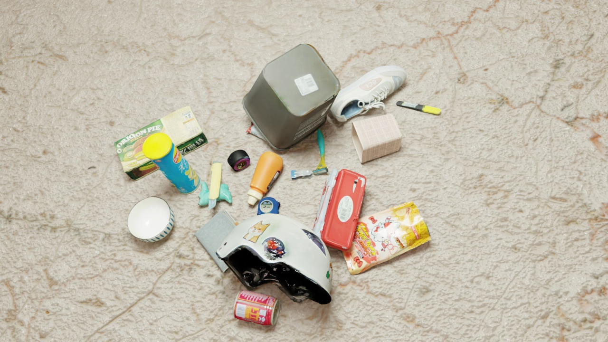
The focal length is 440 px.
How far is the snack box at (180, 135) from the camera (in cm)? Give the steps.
Edges: (121, 164), (199, 123)
Real span across the view ≈ 25.1 cm
Apparent span = √((199 − 121)² + (164 − 123)²) = 88 px
Depth = focal length × real span / apparent span = 440 × 25.1 / 88 = 125.5 cm
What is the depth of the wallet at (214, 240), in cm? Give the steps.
Edges: (198, 230), (227, 269)
Real span across the view ≈ 12.4 cm
Apparent span = √((227 − 198)² + (269 − 230)²) = 49 px
Depth = focal length × real span / apparent span = 440 × 12.4 / 49 = 111.3 cm
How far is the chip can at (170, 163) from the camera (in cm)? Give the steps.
Edges: (148, 137), (197, 188)
Real span across the view ≈ 18.1 cm
Apparent span = √((197 − 148)² + (188 − 137)²) = 71 px
Depth = focal length × real span / apparent span = 440 × 18.1 / 71 = 112.2 cm
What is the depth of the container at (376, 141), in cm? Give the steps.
Edges: (353, 143), (399, 128)
Real span across the view ≈ 12.8 cm
Apparent span = √((399 − 353)² + (143 − 128)²) = 48 px
Depth = focal length × real span / apparent span = 440 × 12.8 / 48 = 117.3 cm
